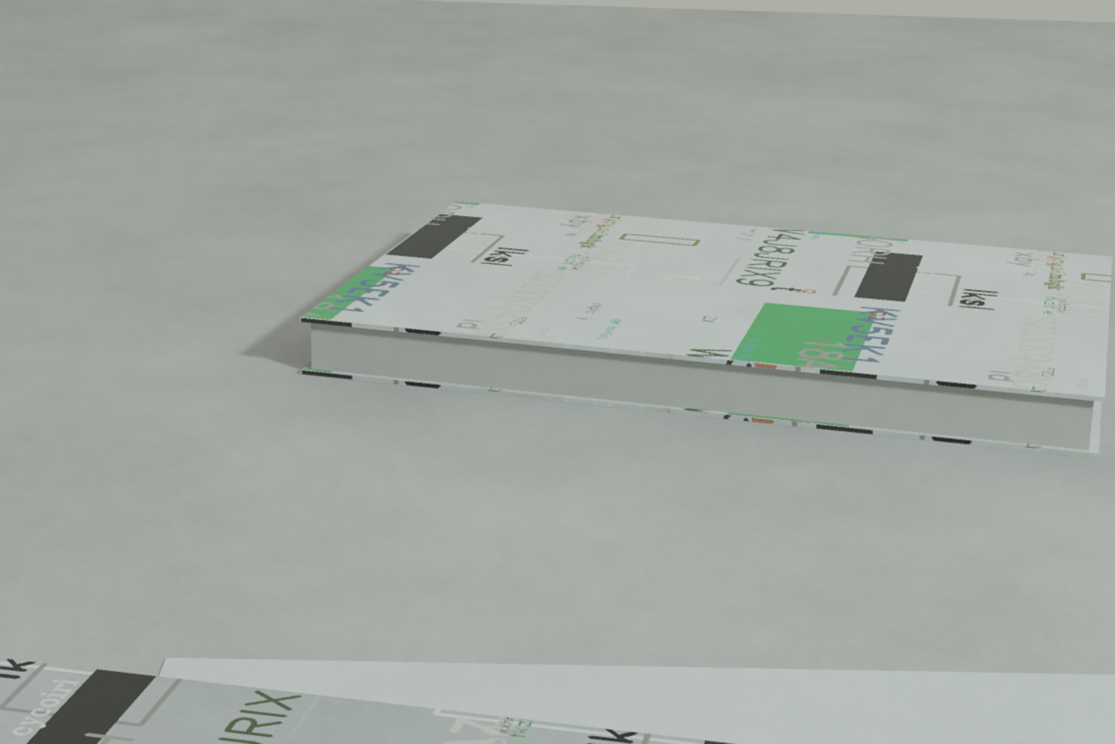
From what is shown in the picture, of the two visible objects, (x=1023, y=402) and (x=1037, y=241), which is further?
(x=1037, y=241)

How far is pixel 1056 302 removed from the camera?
1.636 feet

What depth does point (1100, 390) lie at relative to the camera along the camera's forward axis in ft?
1.43

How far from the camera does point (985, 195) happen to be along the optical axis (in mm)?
660

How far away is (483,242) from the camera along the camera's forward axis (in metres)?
0.54

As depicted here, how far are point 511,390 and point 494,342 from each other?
0.036 ft

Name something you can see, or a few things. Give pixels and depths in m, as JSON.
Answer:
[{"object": "book", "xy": [734, 325], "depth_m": 0.475}]

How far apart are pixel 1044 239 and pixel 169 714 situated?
360mm

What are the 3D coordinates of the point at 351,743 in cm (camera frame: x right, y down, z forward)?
(-3.0, 5.3, 31.2)

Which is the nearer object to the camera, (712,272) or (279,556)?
(279,556)

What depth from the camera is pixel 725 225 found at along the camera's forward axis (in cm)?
56.2

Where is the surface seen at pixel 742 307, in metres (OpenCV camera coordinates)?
(0.042, -0.014, 0.488)

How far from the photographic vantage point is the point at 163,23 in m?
0.94

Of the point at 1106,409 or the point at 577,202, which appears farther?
the point at 577,202

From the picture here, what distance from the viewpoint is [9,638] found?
1.129 ft

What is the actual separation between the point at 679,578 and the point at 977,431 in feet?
0.32

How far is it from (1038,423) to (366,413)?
0.453 ft

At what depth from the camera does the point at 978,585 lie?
0.37m
